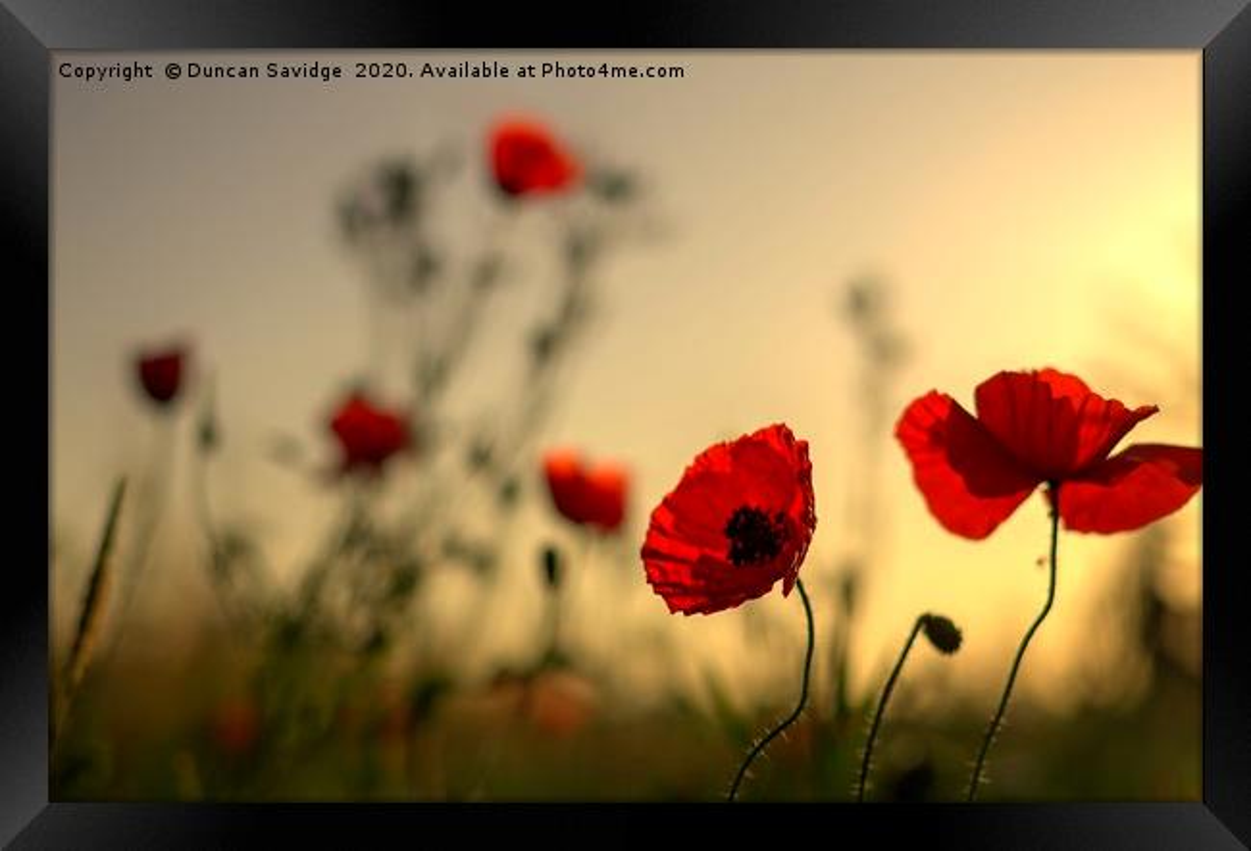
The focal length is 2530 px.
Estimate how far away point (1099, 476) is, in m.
0.590
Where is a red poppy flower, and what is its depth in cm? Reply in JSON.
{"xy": [1038, 455], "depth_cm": 58.6}
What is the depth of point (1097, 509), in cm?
60.3
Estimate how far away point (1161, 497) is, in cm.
59.7
